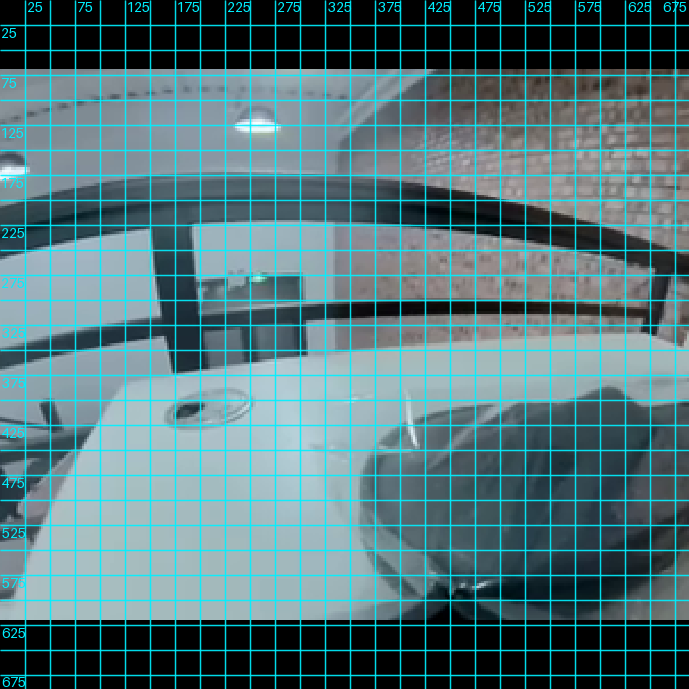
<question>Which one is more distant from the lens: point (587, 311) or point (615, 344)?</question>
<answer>Point (587, 311).</answer>
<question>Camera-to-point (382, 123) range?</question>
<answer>About 3.925 meters.</answer>
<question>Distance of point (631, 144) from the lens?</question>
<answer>About 1.145 meters.</answer>
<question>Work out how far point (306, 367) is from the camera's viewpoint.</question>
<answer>About 0.344 meters.</answer>
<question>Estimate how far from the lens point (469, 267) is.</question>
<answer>About 2.438 meters.</answer>
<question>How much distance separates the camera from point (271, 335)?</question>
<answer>About 6.145 meters.</answer>
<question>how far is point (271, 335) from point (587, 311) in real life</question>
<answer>About 5.623 meters.</answer>
